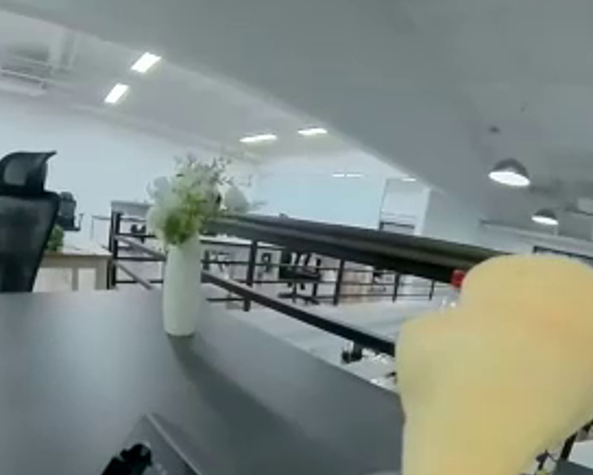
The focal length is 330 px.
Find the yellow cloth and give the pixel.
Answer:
[480, 456]

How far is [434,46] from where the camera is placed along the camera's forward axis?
3.23m

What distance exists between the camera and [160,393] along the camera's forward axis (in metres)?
0.45

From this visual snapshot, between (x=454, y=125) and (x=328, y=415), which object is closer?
(x=328, y=415)

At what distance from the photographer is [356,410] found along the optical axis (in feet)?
1.41

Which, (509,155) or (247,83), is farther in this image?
(509,155)

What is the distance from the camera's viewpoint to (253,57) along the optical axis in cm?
290.4

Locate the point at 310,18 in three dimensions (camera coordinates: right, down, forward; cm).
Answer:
(-1.9, -194.7, 294.3)

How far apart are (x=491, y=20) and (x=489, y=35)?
0.634 ft

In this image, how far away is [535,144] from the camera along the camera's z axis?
151.10 inches

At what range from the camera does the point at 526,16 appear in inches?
89.68

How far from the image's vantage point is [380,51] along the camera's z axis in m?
3.30

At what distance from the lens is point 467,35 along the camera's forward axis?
112.90 inches

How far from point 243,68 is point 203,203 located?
8.826 ft

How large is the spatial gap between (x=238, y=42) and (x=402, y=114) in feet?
6.27

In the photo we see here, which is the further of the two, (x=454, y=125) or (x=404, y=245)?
(x=454, y=125)

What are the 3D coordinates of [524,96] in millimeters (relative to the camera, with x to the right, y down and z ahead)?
(2402, -1790, 3178)

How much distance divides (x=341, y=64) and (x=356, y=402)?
3372 mm
